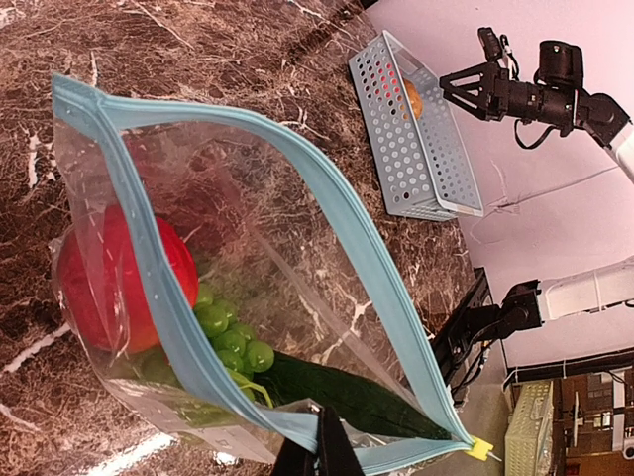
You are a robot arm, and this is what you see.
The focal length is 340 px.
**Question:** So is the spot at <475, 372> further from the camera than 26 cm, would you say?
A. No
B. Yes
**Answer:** B. Yes

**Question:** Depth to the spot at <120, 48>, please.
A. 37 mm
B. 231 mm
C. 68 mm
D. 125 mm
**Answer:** B. 231 mm

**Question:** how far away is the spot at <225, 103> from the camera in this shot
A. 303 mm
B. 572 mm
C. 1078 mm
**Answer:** A. 303 mm

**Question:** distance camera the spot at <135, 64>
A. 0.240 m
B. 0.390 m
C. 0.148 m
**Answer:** A. 0.240 m

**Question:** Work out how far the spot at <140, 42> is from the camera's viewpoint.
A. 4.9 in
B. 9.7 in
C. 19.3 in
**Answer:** B. 9.7 in

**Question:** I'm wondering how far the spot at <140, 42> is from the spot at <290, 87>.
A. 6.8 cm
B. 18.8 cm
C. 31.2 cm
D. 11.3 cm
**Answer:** B. 18.8 cm

